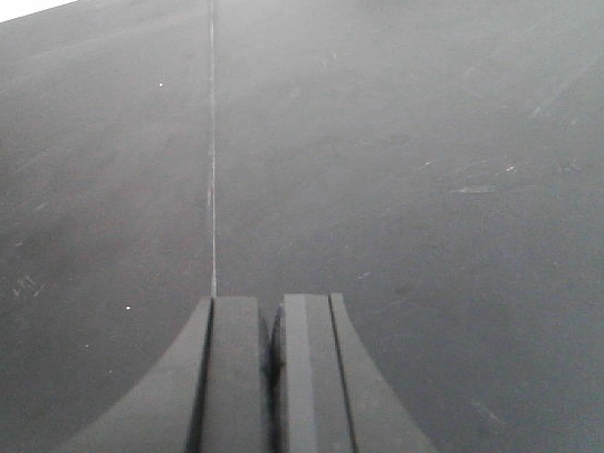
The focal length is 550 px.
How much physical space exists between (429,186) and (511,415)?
0.139 metres

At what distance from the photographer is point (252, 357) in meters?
0.095

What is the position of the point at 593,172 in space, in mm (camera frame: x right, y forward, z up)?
(154, 301, 29)

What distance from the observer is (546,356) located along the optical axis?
235 mm

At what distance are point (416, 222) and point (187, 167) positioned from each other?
0.571ft

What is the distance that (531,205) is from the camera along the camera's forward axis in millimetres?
294

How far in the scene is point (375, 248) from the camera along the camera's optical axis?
11.71 inches

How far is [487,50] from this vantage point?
41.3 cm

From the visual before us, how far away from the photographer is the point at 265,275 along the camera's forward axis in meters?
0.300

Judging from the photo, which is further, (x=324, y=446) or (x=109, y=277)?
(x=109, y=277)

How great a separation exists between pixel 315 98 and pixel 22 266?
0.239 metres

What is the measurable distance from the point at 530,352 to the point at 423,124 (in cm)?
17.5

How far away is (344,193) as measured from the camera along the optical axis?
0.333 meters

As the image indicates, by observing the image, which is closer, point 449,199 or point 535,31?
point 449,199

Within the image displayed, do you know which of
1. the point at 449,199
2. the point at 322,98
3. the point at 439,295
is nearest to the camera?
the point at 439,295

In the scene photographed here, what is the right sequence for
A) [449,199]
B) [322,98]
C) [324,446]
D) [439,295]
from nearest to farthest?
[324,446] < [439,295] < [449,199] < [322,98]

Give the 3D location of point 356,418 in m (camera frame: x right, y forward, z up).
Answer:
(0.008, 0.080, -0.027)

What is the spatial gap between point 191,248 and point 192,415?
0.841 feet

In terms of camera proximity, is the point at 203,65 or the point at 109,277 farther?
the point at 203,65

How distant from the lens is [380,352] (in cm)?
25.3

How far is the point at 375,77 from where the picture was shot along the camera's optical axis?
16.62 inches

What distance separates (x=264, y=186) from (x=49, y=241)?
5.90 inches

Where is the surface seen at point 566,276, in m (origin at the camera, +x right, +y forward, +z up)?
(0.119, 0.260, -0.022)
